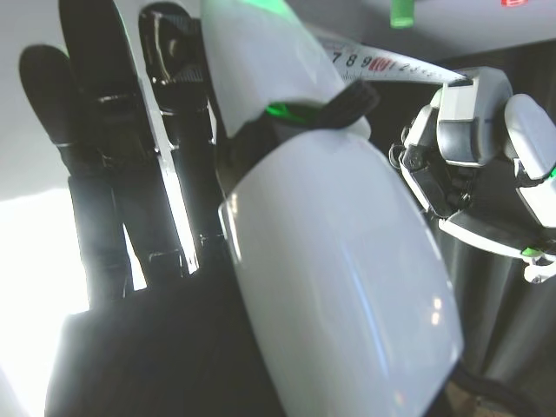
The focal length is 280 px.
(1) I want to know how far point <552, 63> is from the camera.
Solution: 20.5 inches.
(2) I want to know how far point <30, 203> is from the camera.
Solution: 10.3 inches.
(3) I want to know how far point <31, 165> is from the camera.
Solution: 10.0 inches.
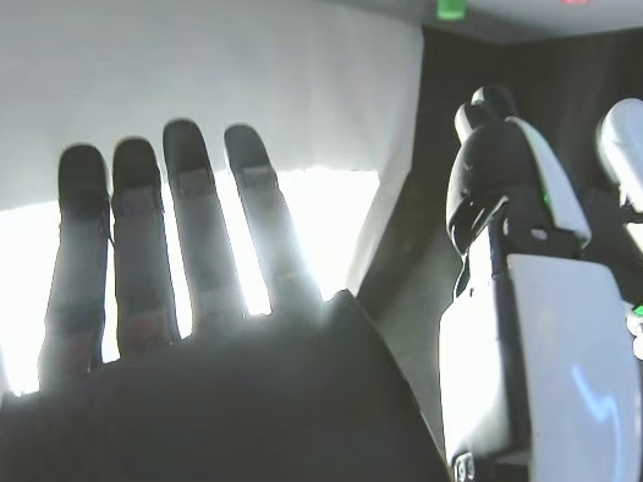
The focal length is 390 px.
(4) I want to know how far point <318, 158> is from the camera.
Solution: 22.7 inches.
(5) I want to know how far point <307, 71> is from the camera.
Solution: 21.0 inches.
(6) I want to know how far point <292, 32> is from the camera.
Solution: 20.0 inches.
